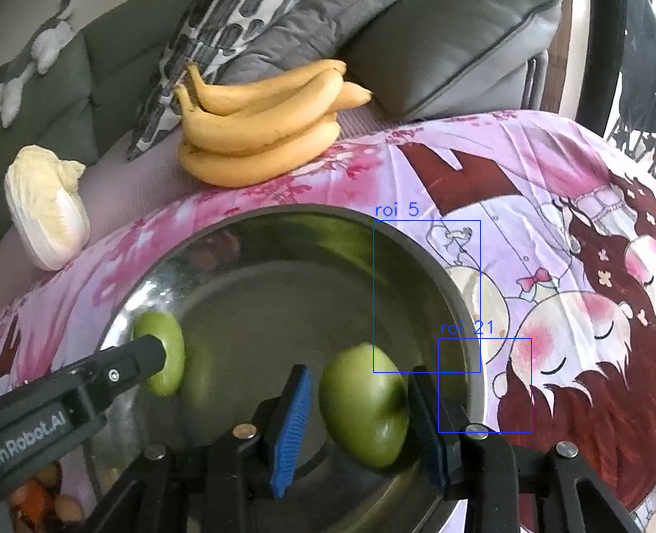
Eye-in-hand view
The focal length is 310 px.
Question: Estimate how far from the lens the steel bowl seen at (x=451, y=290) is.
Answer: 5.5in.

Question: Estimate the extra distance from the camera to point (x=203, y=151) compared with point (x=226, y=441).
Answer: 8.5in.

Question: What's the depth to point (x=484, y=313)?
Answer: 6.3in.

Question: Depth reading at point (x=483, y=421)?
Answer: 3.9in.

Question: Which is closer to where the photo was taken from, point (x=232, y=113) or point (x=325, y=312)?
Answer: Point (x=325, y=312).

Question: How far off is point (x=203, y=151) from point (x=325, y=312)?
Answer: 8.7in.

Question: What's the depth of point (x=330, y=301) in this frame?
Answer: 7.6in.

